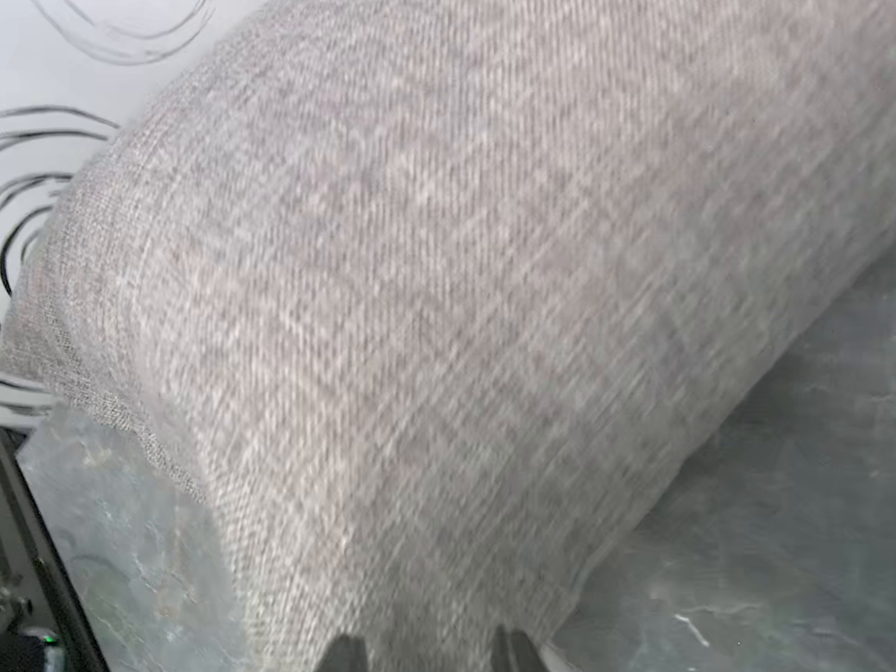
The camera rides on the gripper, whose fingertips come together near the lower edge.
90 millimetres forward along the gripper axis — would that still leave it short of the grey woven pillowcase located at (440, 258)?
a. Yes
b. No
b
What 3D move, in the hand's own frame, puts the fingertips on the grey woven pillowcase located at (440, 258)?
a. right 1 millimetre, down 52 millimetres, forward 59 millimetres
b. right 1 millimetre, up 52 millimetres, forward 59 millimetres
b
